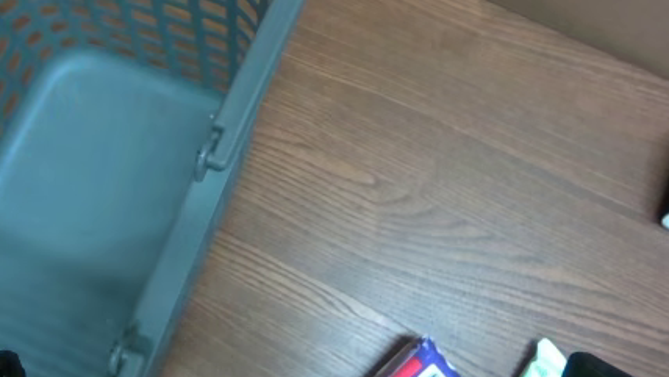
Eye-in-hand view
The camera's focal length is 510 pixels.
- How much farther from the camera is the surface at <427, 307> than the surface at <422, 368> (centimeters)? Just the number.
= 7.4
- Does the surface at <336, 16> lie beyond 40 centimeters of the camera?
= yes
- Does the surface at <58, 243> fall at a range of less than 20 centimeters from the camera?
= no
- Estimate depth: the surface at <357, 211>. Use centimeters. Just the number.
= 52.8
- The surface at <67, 299> or the surface at <544, 254>, which one's closer?
= surface at <67, 299>
- How long would a straight line from the surface at <357, 211> to the surface at <67, 299> be (centimeters)? Just the number.
= 29.6
